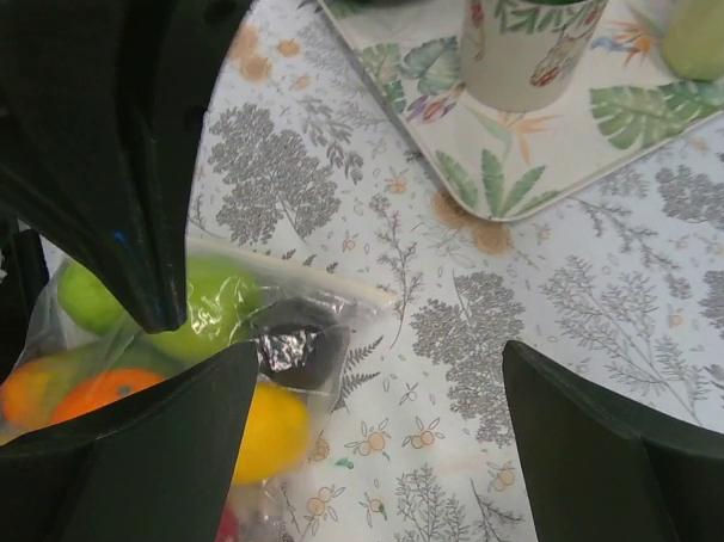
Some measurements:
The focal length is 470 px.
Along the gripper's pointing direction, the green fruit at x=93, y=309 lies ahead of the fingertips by one hundred seventeen millimetres.
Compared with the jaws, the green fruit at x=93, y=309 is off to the left.
